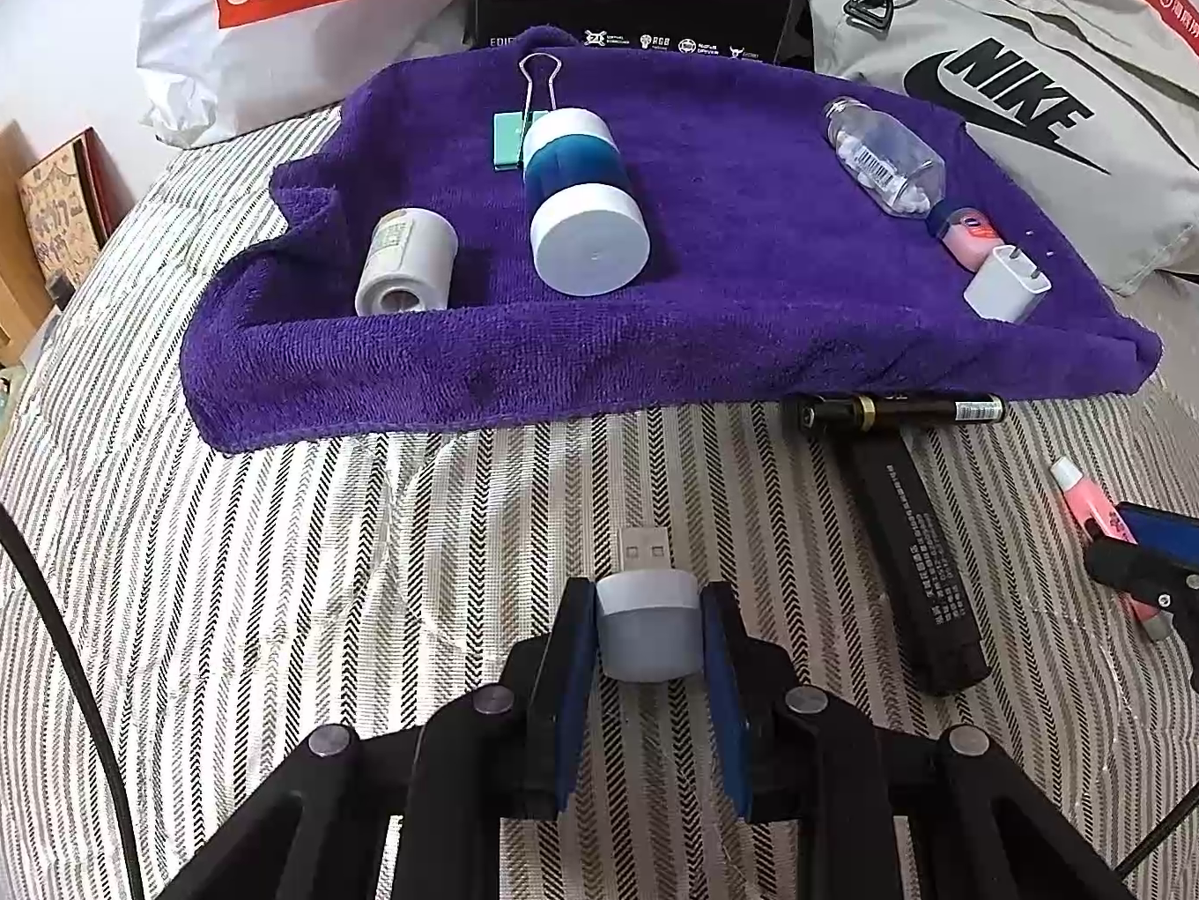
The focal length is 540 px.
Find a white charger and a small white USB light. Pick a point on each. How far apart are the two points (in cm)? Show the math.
White charger: at (1007, 283), depth ≈ 17.8 cm
Small white USB light: at (647, 625), depth ≈ 10.7 cm
Offset across the image ≈ 18.2 cm
Depth offset = 17.8 − 10.7 = 7.1 cm
Straight-line distance = √(offset across the image² + depth offset²) = √(18.2² + 7.1²) = 19.5 cm
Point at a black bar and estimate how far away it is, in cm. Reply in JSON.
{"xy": [923, 563], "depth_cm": 13.0}
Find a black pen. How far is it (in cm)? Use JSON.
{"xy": [906, 409], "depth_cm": 14.5}
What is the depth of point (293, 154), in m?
0.219
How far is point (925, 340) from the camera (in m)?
0.140
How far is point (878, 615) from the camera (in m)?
0.132
